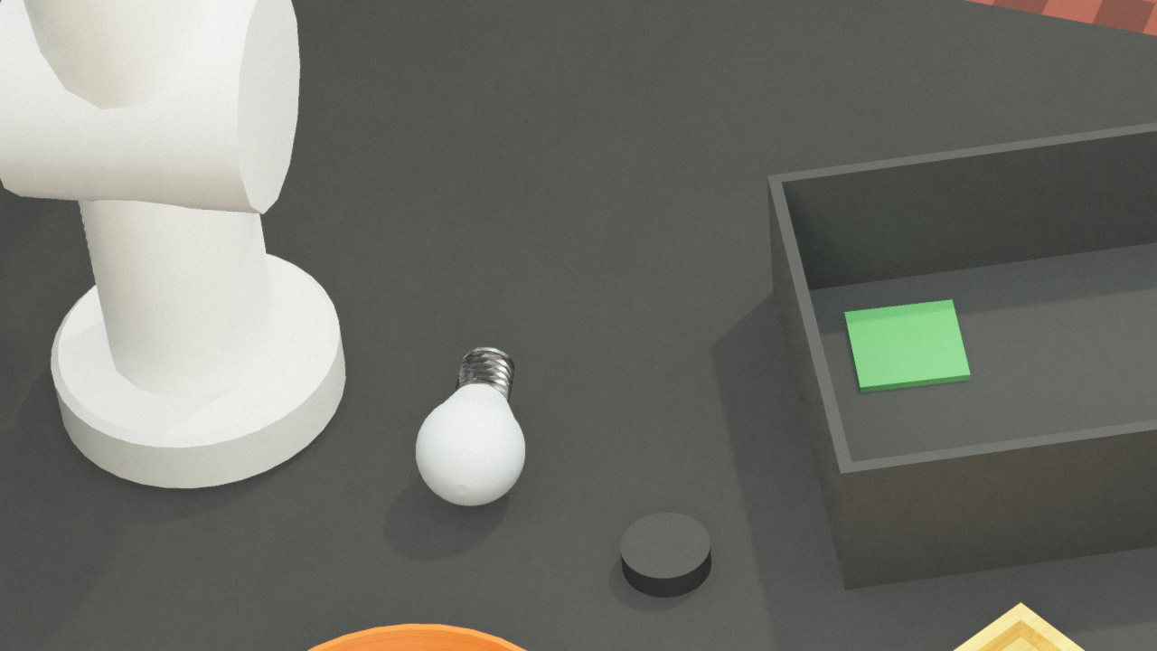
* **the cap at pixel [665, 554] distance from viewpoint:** 1.78 metres
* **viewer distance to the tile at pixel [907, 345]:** 1.87 metres
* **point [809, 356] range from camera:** 1.79 metres
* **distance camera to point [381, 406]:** 1.88 metres
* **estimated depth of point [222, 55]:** 1.71 metres
